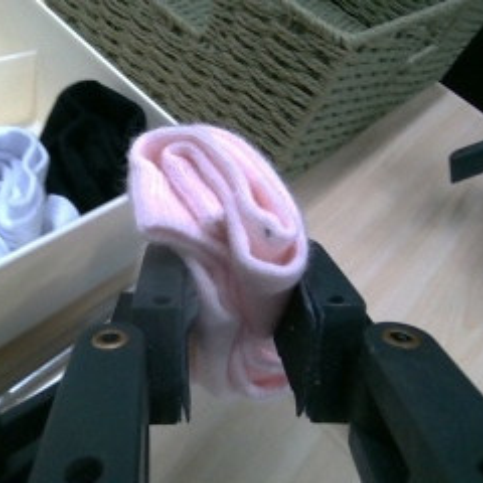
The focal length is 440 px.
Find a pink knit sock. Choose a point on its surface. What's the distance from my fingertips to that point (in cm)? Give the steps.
Where the fingertips would meet: at (227, 270), depth ≈ 11.4 cm
Pink knit sock: at (214, 206), depth ≈ 8.7 cm
Ahead = object depth - fingertip depth = 8.7 - 11.4 = -2.7 cm
Right of the fingertips ≈ -0.5 cm
Down from the fingertips ≈ -1.4 cm
Total distance = √(ahead² + right² + down²) = √((-2.7)² + (-0.5)² + (-1.4)²) = 3.1 cm
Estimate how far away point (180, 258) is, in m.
0.091
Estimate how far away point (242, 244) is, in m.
0.082
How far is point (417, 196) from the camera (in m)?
0.366
